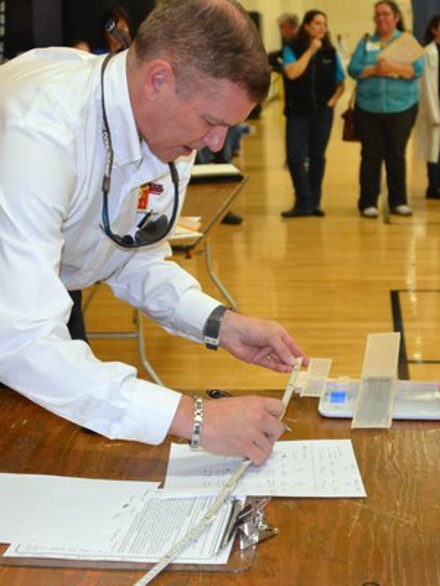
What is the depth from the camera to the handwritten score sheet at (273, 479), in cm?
140.6
